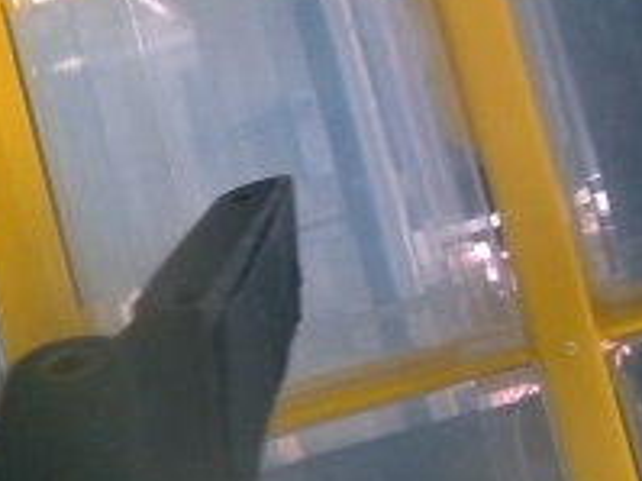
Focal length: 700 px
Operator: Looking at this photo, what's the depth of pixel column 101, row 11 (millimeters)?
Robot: Around 144 millimeters.
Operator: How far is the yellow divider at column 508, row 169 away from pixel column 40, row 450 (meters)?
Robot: Around 0.089 meters.
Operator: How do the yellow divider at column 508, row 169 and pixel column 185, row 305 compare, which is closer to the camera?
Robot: Pixel column 185, row 305.
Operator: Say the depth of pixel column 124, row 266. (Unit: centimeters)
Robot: Around 14.6 centimeters.
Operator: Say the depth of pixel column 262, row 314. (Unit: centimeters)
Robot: Around 8.8 centimeters.
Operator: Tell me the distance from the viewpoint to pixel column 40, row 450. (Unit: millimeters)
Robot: Around 61 millimeters.
